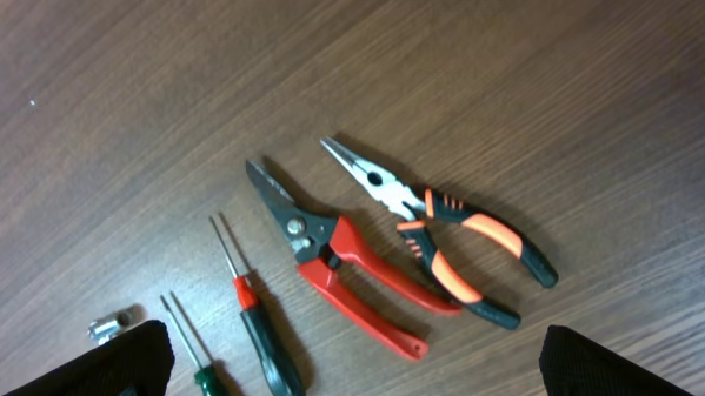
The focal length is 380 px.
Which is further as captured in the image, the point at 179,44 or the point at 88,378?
the point at 179,44

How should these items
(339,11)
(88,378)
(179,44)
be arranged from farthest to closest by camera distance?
(179,44)
(339,11)
(88,378)

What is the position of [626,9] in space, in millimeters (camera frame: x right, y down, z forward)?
(157, -108, 217)

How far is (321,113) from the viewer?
0.872 feet

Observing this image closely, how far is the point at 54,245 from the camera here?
330 mm

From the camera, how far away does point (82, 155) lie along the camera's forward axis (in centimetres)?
32.1

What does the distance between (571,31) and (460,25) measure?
2.53 inches

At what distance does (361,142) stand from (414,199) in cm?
5.5

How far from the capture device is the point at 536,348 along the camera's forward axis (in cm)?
23.0

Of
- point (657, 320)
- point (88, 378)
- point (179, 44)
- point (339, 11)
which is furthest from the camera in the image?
point (179, 44)

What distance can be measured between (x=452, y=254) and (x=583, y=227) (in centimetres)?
7.7

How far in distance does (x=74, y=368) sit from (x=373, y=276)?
0.614ft

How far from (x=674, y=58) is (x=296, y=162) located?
234 millimetres

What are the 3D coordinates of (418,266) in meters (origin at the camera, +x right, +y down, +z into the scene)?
(0.043, 0.045, 0.248)

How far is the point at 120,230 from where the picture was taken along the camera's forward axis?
31.2cm

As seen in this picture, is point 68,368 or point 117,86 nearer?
point 68,368

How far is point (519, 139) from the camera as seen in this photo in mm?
232

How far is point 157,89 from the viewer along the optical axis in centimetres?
30.1

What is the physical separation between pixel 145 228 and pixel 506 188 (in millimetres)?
272

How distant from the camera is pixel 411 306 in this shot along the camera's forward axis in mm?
250

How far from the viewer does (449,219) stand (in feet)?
0.749

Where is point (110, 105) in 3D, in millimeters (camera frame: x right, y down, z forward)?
(-199, -76, 314)
